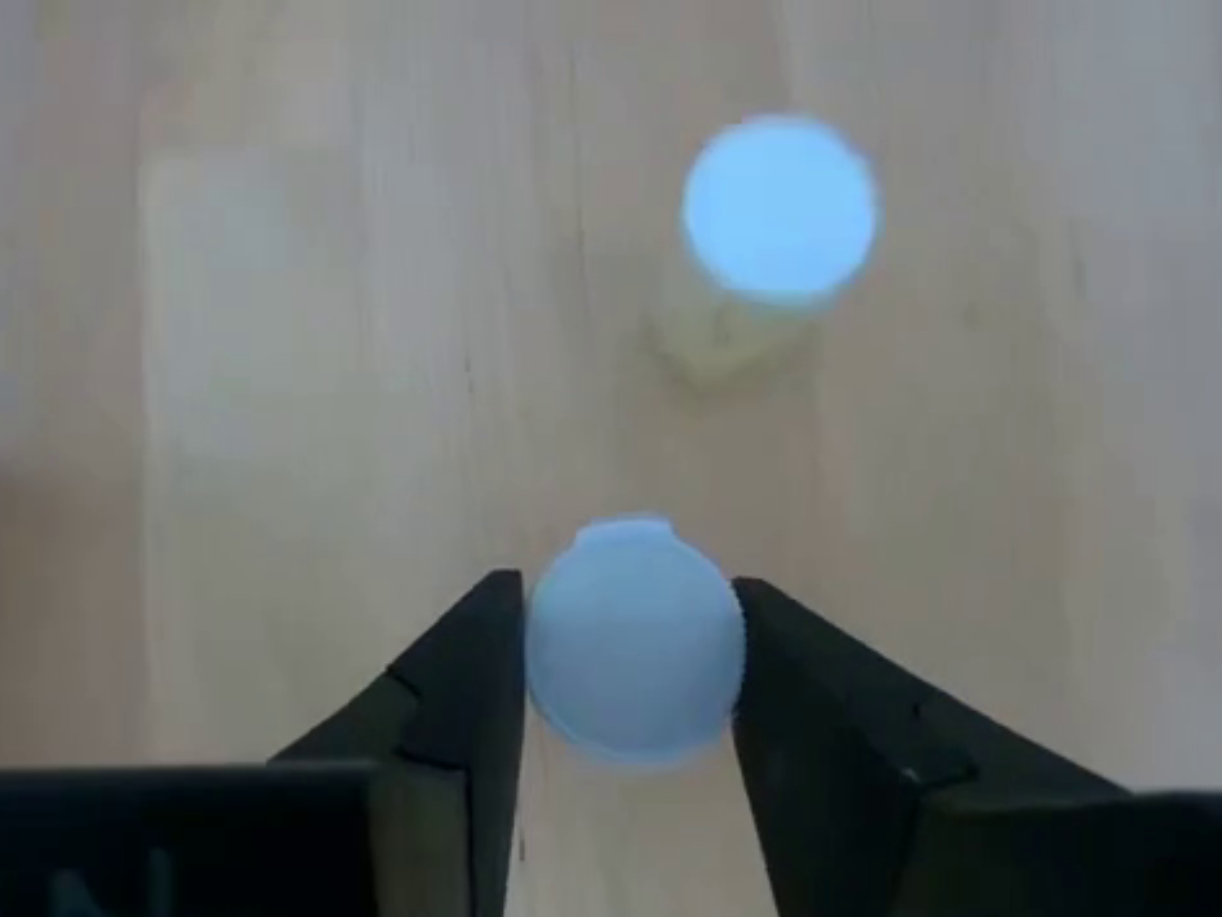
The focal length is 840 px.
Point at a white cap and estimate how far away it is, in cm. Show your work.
Position in the image: (634, 616)
Edges: (635, 517), (635, 760)
Size in pixels = 760 - 517 = 243 px
Real size ~ 2.7 cm
Distance from the camera = focal length * real size / size in pixels = 840 * 2.7 / 243 = 9.3 cm
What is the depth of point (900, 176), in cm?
17.8
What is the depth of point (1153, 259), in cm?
17.5
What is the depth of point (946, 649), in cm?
16.7
